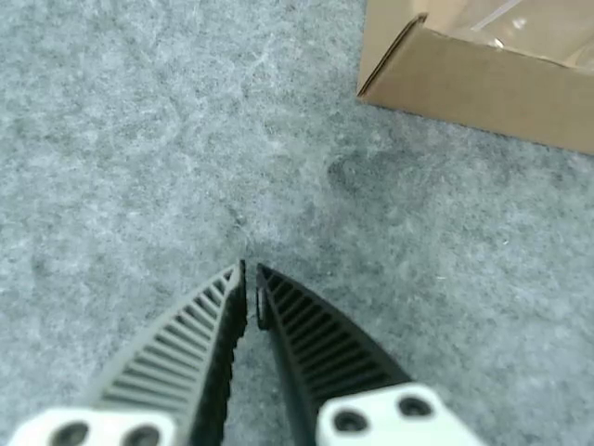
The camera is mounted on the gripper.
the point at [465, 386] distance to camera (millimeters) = 147
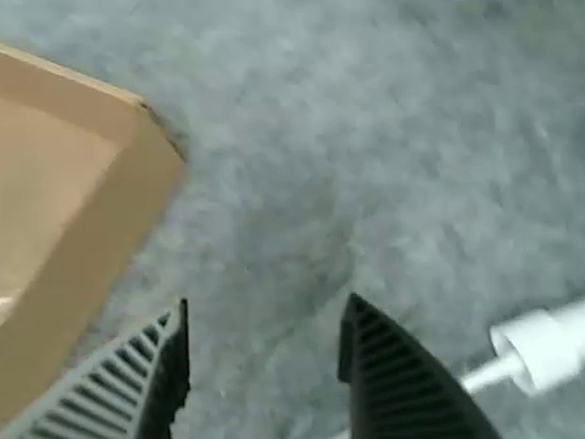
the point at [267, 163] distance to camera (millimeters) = 284
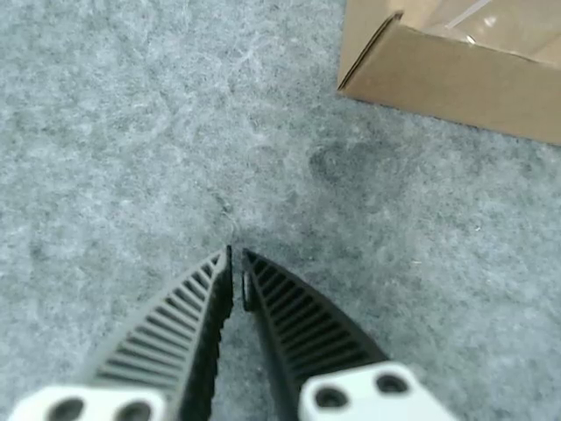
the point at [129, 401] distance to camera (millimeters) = 68
